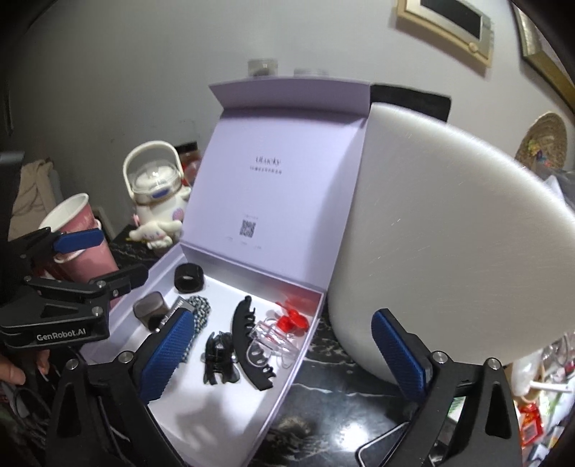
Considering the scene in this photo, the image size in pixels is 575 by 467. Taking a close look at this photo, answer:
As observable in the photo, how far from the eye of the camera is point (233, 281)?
30.1 centimetres

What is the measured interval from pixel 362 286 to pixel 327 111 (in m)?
0.220

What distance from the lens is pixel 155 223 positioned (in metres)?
0.285

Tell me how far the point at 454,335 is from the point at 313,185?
0.210 metres

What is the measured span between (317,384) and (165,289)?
24.6cm

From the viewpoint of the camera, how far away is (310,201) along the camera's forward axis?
247 millimetres

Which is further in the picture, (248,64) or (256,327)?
(248,64)

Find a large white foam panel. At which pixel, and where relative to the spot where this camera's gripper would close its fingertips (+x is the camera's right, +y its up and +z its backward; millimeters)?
(449, 234), offset (104, 44, 17)

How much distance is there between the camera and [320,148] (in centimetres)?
24.8

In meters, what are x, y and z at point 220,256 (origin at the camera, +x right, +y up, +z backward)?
(-0.082, -0.015, -0.282)

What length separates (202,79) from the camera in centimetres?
37.3

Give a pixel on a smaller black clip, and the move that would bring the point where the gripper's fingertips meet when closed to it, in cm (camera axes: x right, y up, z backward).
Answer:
[219,355], offset (-7.1, -8.4, -8.4)

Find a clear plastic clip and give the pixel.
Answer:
[276, 338]

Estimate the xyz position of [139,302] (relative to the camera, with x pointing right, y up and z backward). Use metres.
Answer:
(-0.184, -0.074, -0.234)

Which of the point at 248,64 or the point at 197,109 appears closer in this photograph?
the point at 248,64

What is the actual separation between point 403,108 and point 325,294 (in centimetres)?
24.5

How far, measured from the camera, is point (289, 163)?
0.847 ft

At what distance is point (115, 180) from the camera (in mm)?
606

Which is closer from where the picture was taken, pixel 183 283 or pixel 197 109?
pixel 183 283

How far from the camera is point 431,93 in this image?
160mm

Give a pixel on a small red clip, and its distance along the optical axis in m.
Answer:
(293, 320), 0.237 m
